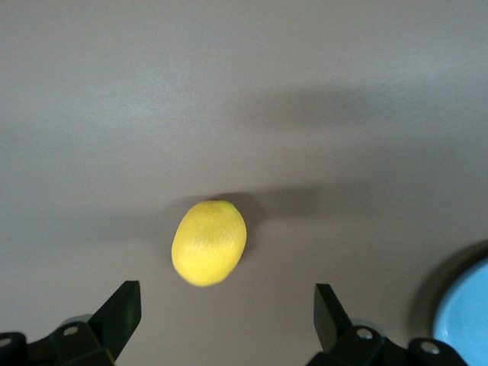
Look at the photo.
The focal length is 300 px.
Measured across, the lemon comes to 6.1 centimeters.
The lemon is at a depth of 24.3 centimeters.
